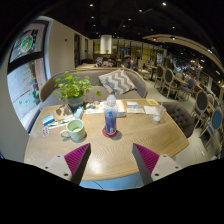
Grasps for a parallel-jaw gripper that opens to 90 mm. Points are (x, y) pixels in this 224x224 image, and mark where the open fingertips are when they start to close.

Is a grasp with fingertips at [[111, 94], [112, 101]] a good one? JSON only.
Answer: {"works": false, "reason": "finger_hits_object"}

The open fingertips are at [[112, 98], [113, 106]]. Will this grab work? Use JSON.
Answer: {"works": true}

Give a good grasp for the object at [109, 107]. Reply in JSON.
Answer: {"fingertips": [[103, 100], [118, 105]]}

